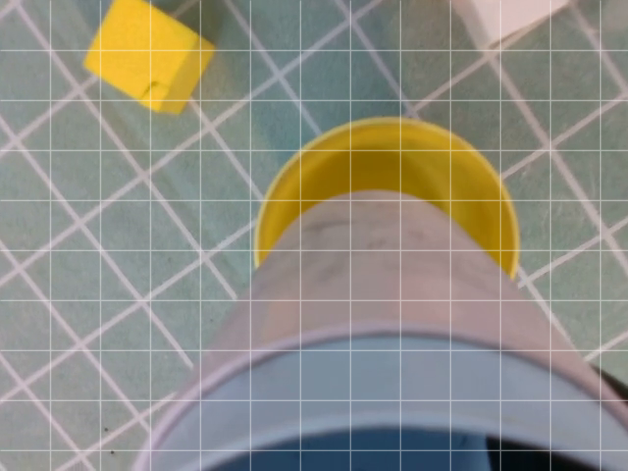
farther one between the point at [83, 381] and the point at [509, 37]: The point at [83, 381].
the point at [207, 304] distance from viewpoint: 27.8 centimeters.
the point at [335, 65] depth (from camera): 25.4 centimeters.
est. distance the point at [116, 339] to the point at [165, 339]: 2.4 centimeters.
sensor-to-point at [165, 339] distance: 28.3 centimeters.
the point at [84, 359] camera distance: 28.9 centimeters.
